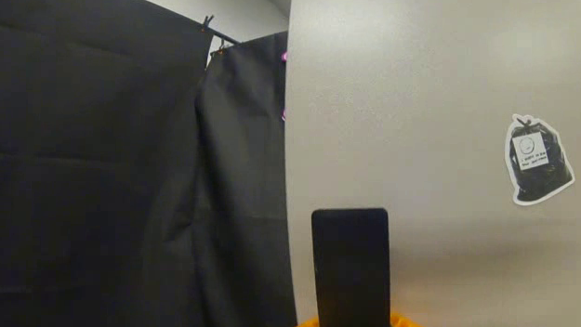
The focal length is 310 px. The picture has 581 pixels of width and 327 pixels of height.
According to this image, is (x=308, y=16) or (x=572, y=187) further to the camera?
(x=308, y=16)

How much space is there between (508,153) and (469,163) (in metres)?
0.025

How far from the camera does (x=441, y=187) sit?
0.147 metres

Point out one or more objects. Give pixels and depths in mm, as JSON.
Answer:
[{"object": "cabinet door", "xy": [493, 146], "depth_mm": 138}]

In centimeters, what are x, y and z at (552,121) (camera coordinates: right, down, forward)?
(15.3, -3.3, 12.4)

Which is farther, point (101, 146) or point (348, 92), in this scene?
point (101, 146)

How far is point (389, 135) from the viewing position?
0.162m

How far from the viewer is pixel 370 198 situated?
16.0 cm

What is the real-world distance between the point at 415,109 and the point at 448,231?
0.272 feet

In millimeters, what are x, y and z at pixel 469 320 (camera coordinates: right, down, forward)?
(102, 108, 129)

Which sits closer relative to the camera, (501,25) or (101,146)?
(501,25)

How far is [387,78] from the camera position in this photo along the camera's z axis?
16.7cm

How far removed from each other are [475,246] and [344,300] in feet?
0.275

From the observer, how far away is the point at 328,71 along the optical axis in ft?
0.601

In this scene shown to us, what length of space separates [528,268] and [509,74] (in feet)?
0.445

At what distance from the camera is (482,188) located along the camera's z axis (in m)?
0.138

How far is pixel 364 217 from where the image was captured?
12.1cm

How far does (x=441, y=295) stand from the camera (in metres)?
0.138
